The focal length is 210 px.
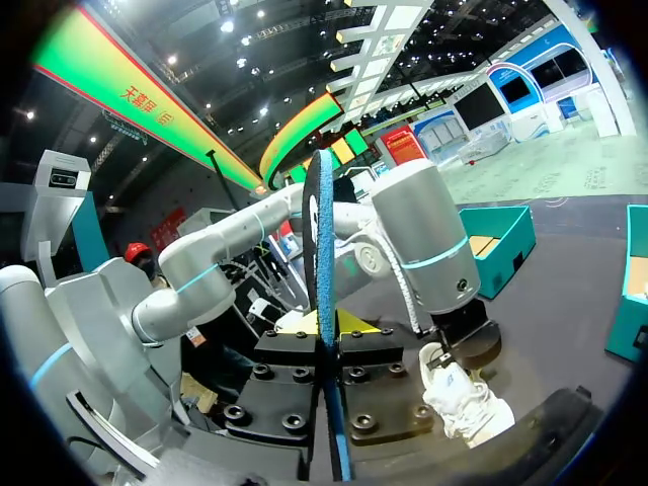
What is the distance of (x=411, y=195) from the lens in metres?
0.216

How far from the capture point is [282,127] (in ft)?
24.978

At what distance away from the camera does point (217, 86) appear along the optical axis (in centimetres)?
458.3

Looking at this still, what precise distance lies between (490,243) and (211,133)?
7.291 metres

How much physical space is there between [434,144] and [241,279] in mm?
7899

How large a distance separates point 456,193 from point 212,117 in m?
7.471

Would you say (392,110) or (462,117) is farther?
(392,110)

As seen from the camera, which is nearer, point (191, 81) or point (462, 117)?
point (191, 81)

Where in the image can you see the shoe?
(460, 400)

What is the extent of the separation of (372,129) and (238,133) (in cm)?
553.4

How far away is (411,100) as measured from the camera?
26.772ft

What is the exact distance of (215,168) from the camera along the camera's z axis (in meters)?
6.809

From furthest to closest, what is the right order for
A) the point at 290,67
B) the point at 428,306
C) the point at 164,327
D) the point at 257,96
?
the point at 257,96
the point at 290,67
the point at 164,327
the point at 428,306

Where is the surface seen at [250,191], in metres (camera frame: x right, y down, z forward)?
(-3.148, -1.666, 8.161)

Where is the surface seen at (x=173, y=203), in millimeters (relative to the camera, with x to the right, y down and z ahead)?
(-5681, -1105, 6330)

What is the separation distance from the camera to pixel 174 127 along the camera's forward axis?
4415 millimetres

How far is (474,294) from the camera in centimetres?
21.4

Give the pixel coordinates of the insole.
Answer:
(325,263)

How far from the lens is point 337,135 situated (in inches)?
331.68
